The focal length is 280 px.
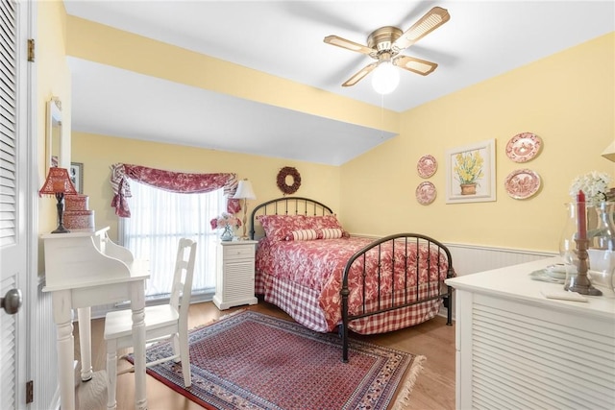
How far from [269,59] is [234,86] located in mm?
402

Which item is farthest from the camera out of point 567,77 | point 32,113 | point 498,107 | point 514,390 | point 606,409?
point 498,107

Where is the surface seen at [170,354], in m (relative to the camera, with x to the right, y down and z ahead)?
(-1.09, 1.20, 2.20)

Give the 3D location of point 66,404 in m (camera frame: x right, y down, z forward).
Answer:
(-1.15, 0.95, 1.31)

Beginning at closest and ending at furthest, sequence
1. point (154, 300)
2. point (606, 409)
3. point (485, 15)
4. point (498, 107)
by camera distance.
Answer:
point (606, 409) → point (485, 15) → point (498, 107) → point (154, 300)

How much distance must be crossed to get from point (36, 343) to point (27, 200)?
0.63 m

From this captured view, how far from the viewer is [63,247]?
4.37 feet

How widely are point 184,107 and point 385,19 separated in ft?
6.41

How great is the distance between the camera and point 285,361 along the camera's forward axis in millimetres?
2125

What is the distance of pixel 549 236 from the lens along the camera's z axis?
2426mm

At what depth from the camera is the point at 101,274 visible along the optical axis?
1407 millimetres

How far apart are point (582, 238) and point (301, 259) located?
7.20 feet

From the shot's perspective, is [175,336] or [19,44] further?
[175,336]

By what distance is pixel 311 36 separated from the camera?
2.13m

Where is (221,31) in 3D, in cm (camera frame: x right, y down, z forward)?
(-65, -132, 209)

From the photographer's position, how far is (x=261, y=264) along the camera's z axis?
142 inches

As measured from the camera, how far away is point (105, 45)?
202cm

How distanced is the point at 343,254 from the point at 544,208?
6.03 feet

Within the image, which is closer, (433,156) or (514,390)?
(514,390)

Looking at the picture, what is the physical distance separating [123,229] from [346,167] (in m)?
3.29

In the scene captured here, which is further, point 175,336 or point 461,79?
point 461,79

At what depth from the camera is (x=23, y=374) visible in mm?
1076

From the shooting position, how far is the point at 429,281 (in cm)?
278
